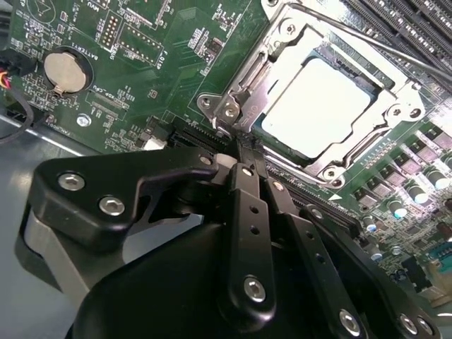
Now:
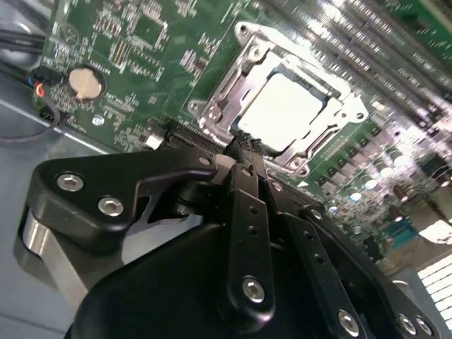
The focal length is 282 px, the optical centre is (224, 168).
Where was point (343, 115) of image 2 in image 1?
[396, 112]
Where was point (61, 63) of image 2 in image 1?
[34, 46]
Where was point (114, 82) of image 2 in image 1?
[102, 71]
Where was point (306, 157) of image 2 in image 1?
[343, 165]
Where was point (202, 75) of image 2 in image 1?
[216, 62]
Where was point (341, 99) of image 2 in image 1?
[394, 91]
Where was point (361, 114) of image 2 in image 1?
[418, 111]
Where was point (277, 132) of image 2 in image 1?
[310, 134]
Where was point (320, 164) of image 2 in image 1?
[359, 173]
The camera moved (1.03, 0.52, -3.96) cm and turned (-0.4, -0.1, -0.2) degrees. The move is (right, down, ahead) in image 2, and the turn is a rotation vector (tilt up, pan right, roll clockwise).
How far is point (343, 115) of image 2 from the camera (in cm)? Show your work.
In image 1: (396, 112)
Lens distortion: small
Without the rotation = (396, 112) rotated by (0.4, 0.1, 0.2) degrees = (397, 110)
Shift in x = 397 - 343 = 54 px
Pixels from centre = 397 - 224 = 173 px
Depth = (focal length × move right - pixels from centre × move ahead) / shift = (282 × 1.03 - 173 × (-3.96)) / 54 = (290.46 - (-685.08)) / 54 = 975.54 / 54 = 18.1 cm
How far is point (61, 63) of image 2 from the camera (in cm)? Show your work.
In image 1: (34, 46)
Lens distortion: small
Without the rotation = (34, 46) rotated by (0.4, 0.1, 0.2) degrees = (35, 43)
Shift in x = 35 - 61 = -26 px
Pixels from centre = 35 - 224 = -189 px
Depth = (focal length × move right - pixels from centre × move ahead) / shift = (282 × 1.03 - (-189) × (-3.96)) / (-26) = (290.46 - 748.44) / (-26) = -457.98 / (-26) = 17.6 cm
